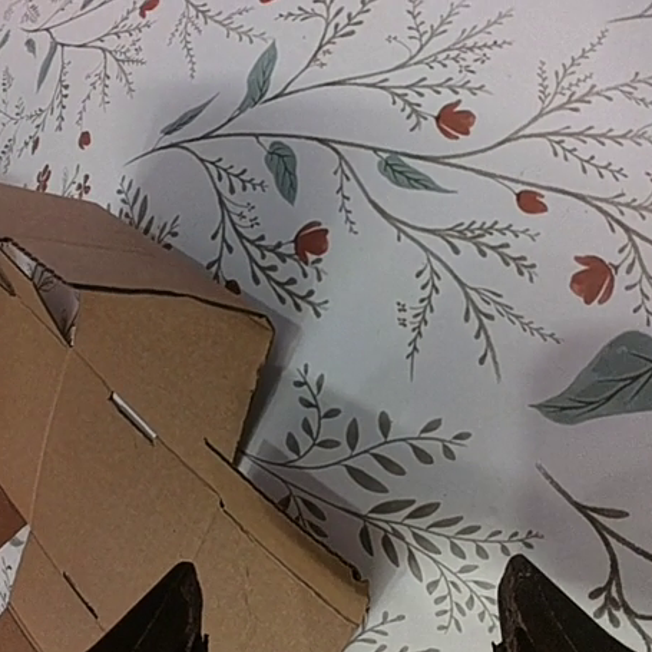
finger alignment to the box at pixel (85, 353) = left: 11 cm and up: 0 cm
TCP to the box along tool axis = 10 cm
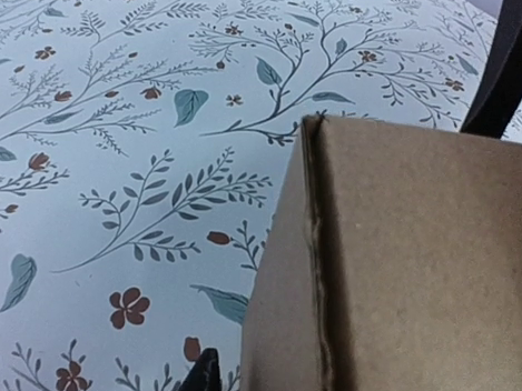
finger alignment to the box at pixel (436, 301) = right: 2 cm and up: 6 cm
